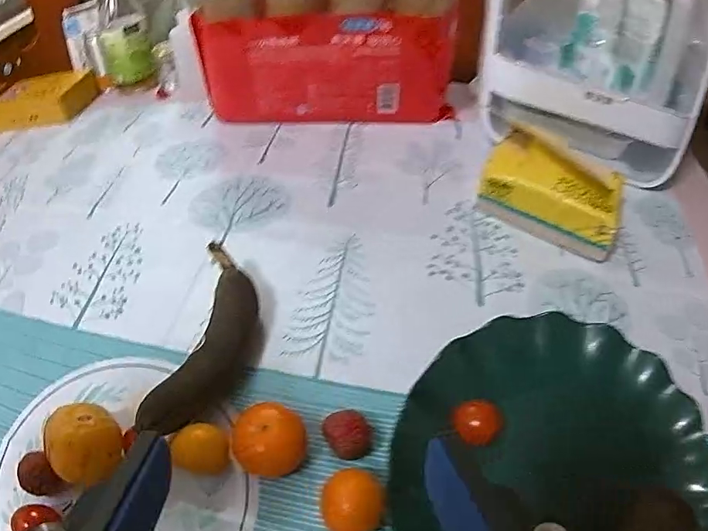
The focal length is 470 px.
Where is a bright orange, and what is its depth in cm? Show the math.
Location: (267, 433)
Endpoints: (231, 439), (306, 439)
Apparent size = 306 - 231 = 75 px
Real size ≈ 4.4 cm
Distance from the camera = focal length · real size / apparent size = 470 · 4.4 / 75 = 27.6 cm
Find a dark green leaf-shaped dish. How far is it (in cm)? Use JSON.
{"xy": [598, 430], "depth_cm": 26.7}
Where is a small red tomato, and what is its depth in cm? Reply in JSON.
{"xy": [478, 420], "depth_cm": 26.2}
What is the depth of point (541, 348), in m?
0.300
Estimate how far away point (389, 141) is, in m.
0.496
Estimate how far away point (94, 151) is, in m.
0.542
